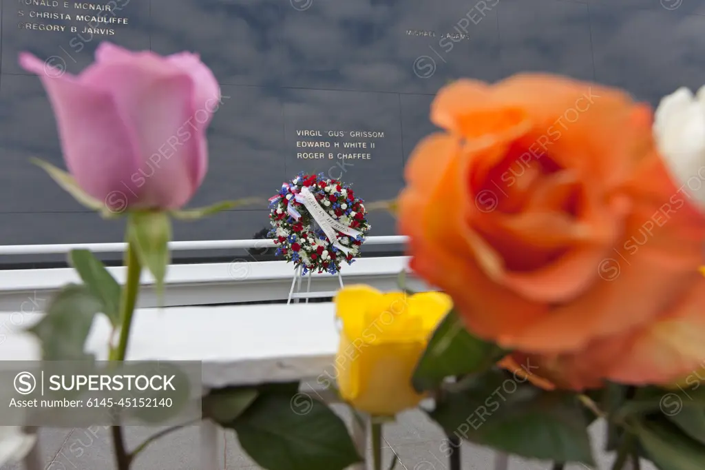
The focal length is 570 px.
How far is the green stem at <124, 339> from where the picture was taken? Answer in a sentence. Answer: The camera sees the green stem at <124, 339> at a depth of 194 mm.
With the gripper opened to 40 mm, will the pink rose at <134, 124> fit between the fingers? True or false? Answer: False.
